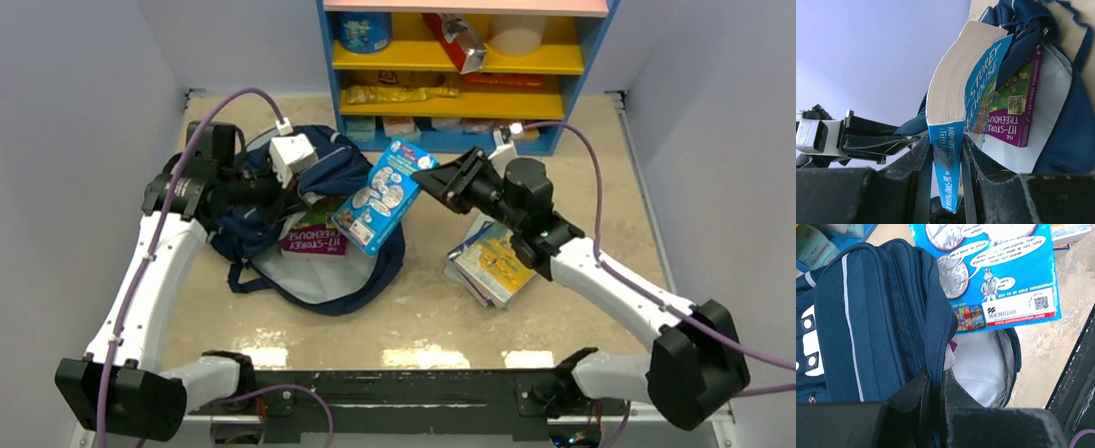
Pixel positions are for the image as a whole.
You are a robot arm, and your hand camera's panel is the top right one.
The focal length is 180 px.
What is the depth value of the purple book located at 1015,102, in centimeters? 37.2 cm
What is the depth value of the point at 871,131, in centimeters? 31.0 cm
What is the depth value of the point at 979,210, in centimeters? 6.6 cm
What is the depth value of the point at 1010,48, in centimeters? 27.8 cm
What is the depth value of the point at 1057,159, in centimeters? 26.6 cm
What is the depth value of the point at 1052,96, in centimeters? 32.0 cm
